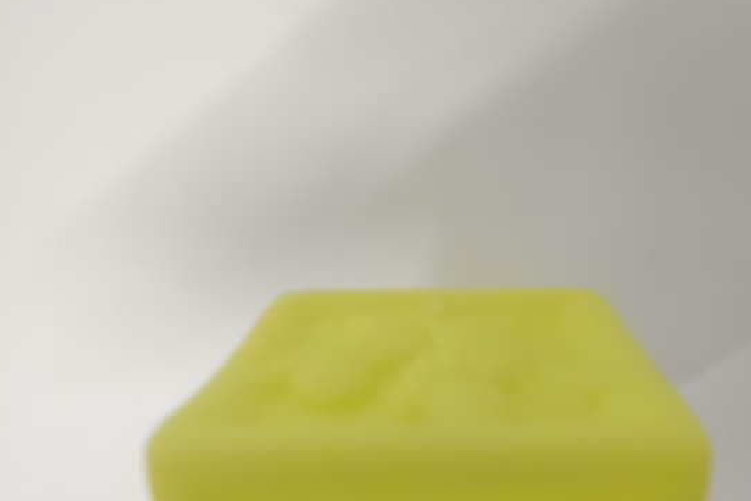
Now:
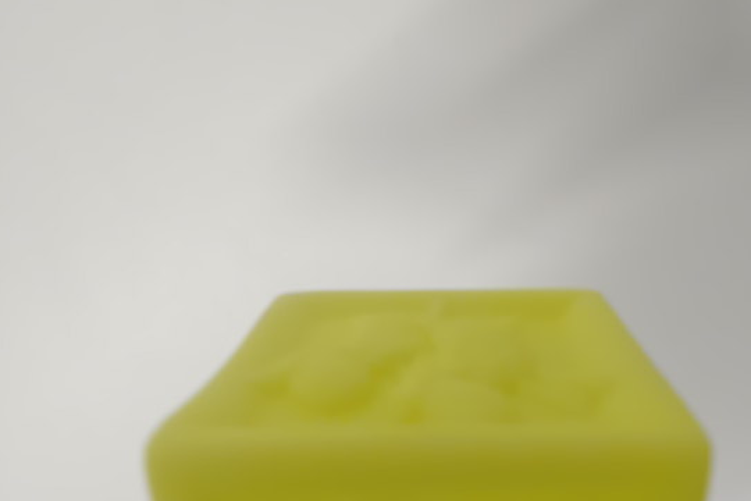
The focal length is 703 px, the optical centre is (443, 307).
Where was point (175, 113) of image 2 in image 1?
out of view
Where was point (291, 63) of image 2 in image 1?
[139, 32]
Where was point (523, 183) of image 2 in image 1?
[587, 258]
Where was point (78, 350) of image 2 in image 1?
out of view
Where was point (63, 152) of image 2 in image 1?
out of view
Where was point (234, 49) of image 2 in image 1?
[27, 6]
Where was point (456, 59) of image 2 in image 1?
[463, 23]
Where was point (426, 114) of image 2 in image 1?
[404, 131]
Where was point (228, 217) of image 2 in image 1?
[40, 321]
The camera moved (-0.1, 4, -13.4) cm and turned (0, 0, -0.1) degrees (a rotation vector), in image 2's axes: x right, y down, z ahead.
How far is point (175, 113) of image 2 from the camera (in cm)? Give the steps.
Same point in image 1: out of view, so can't triangulate
Depth by eye ≈ 28.1 cm
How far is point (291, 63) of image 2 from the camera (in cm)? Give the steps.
Same point in image 1: (139, 32)
Lens distortion: small
Corrected for the turn = (139, 32) rotated by (0, 0, 0.1) degrees = (139, 31)
Parallax in x = 139 - 291 = -152 px
Pixels from centre = 139 - 443 = -304 px
Depth = (focal length · move right - pixels from centre · move ahead) / parallax = (703 · (-0.1) - (-304) · (-13.4)) / (-152) = (-70.3 - 4073.6) / (-152) = -4143.9 / (-152) = 27.3 cm
